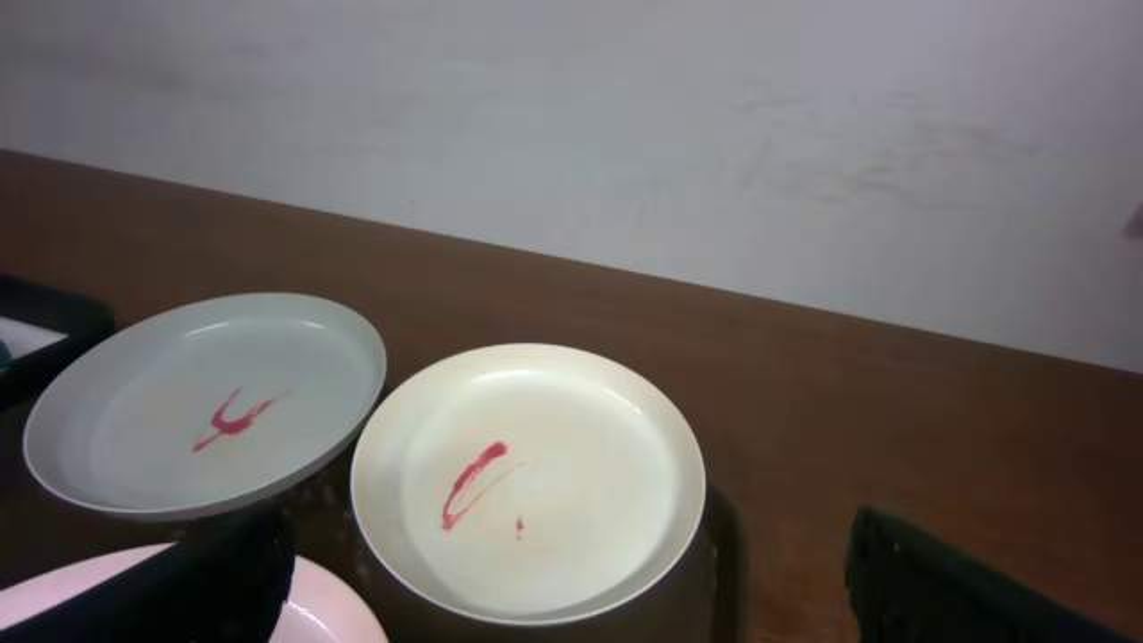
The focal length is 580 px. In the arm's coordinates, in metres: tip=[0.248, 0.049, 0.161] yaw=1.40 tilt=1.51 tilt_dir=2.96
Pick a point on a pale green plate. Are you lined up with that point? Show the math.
Pale green plate: at (197, 402)
Where the gripper would land, going straight down: below the picture
Error right in the picture ~ -0.216 m
Error up in the picture ~ 0.224 m
Picture right, in the arm's axes = (cos(yaw), sin(yaw)) = (cos(1.40), sin(1.40)) = (0.170, 0.985)
Picture up, in the arm's axes = (-sin(yaw), cos(yaw)) = (-0.985, 0.170)
Move = error right * picture right + error up * picture up = -0.216 * (0.170, 0.985) + 0.224 * (-0.985, 0.170) = (-0.257, -0.175) m
Goal = tip + move = (0.248, 0.049) + (-0.257, -0.175) = (-0.009, -0.126) m
Length of the move = sqrt((-0.257)**2 + (-0.175)**2) = 0.311 m
Lined up (within 0.02 m)? 0.311 >= 0.02, so no
